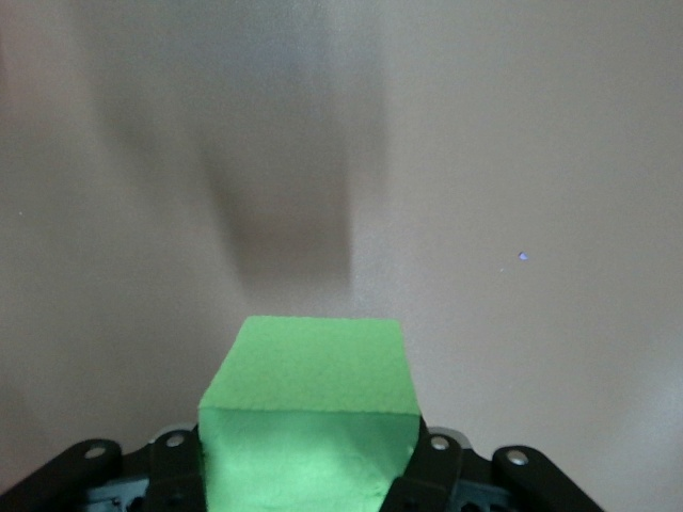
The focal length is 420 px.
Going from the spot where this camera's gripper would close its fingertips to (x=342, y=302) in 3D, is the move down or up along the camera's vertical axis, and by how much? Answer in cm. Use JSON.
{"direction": "up", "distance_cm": 3.7}

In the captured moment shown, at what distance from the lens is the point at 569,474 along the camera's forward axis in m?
0.31

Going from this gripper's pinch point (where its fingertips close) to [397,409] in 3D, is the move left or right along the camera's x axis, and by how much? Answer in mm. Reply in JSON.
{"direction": "right", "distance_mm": 24}

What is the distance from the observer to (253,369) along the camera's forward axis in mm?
126

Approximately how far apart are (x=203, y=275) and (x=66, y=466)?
145 mm

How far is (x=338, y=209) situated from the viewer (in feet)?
0.77

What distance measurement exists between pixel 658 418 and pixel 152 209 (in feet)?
1.22

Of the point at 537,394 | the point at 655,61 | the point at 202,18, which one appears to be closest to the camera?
the point at 202,18

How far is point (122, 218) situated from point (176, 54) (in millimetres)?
91

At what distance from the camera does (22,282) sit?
0.23 metres

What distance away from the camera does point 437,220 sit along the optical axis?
9.42 inches

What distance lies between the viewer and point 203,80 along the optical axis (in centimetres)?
20.7

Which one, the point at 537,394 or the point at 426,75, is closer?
the point at 426,75

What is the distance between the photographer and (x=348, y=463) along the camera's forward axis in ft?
0.37

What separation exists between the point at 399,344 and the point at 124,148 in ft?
0.57

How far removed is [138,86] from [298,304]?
5.65 inches

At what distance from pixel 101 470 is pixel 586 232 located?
26.2 centimetres

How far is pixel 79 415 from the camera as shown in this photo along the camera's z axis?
0.26 m

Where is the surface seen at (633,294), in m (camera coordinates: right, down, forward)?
(0.186, 0.022, 0.264)

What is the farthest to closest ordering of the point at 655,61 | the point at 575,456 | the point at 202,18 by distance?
the point at 575,456 > the point at 655,61 > the point at 202,18

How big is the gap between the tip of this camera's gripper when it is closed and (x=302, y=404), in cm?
5.8

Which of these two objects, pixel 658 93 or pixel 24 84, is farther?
pixel 658 93

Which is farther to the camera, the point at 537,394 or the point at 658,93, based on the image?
the point at 537,394

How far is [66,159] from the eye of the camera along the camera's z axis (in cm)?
21.4

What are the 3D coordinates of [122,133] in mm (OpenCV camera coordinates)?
(-115, -66, 212)

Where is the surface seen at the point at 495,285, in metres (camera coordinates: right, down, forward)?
(0.093, 0.015, 0.255)

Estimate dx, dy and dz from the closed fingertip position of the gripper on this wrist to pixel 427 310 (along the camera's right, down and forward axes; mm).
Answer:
(62, -31, 93)
